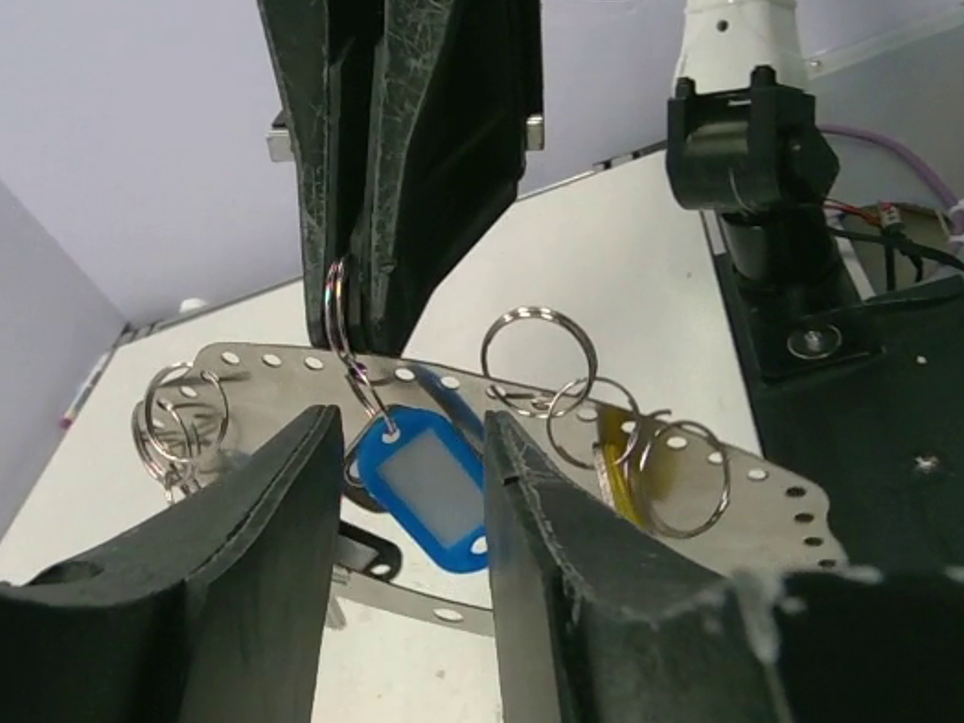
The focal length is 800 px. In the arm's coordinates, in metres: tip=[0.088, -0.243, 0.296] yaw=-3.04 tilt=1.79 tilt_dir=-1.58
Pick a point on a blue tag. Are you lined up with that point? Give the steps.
Blue tag: at (422, 471)
Where the gripper would land, going straight down: (451, 486)
Offset right in the image ≈ -0.006 m
Offset up in the image ≈ 0.004 m
Image right, in the arm's axes = (cos(yaw), sin(yaw)) = (cos(-3.04), sin(-3.04)) = (-0.995, -0.101)
Image up, in the arm's axes = (-sin(yaw), cos(yaw)) = (0.101, -0.995)
Move = offset right · image right + offset up · image up = -0.006 · (-0.995, -0.101) + 0.004 · (0.101, -0.995) = (0.006, -0.003) m
New position = tip + move = (0.088, -0.243) + (0.006, -0.003) = (0.094, -0.246) m
Distance to move = √(0.006² + (-0.003)²) = 0.007 m
Lined up (within 0.02 m)? 0.007 < 0.02, so yes
